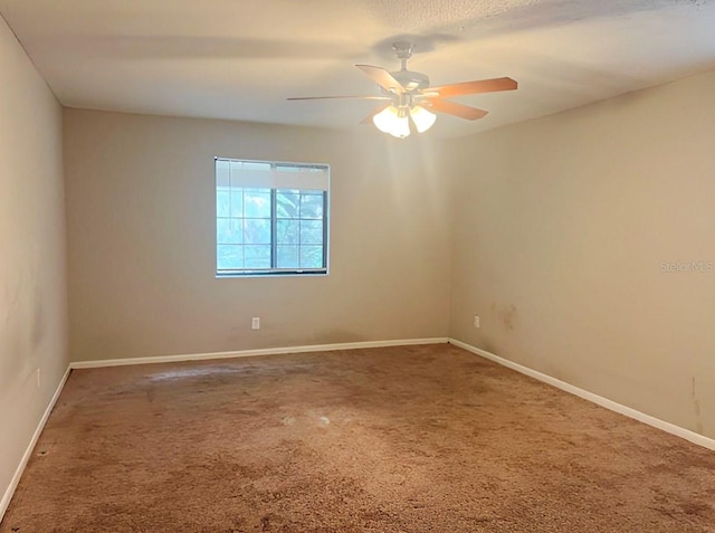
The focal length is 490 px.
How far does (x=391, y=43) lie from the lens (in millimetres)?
2533

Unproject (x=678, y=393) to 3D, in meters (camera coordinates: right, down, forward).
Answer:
(2.05, 0.81, 3.12)

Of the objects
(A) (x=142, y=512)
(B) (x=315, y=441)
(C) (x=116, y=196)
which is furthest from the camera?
(C) (x=116, y=196)

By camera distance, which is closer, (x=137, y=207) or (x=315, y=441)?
(x=315, y=441)

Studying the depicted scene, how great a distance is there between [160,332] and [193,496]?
2.52 m

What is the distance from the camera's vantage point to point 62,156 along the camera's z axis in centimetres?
409

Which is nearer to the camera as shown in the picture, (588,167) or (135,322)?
(588,167)

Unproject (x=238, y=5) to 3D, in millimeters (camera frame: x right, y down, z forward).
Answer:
(-518, -1138, 2135)

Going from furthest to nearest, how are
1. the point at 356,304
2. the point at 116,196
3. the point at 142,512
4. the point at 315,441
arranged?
1. the point at 356,304
2. the point at 116,196
3. the point at 315,441
4. the point at 142,512

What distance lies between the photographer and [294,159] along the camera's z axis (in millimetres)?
4852

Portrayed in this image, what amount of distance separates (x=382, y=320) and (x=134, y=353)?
247 centimetres

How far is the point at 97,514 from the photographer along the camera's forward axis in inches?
85.7

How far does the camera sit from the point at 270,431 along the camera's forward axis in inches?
121

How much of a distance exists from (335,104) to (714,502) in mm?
3407

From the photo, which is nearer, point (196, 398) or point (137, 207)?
point (196, 398)

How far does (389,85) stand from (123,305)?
129 inches

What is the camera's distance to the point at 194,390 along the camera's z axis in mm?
3797

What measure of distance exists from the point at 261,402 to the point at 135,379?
123 cm

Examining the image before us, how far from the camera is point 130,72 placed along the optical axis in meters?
3.13

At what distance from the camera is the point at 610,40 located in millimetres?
2475

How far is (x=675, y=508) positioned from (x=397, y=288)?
11.0 feet

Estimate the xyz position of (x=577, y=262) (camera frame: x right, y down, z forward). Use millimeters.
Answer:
(1728, -35, 3861)

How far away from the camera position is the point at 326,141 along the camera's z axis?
16.2 feet
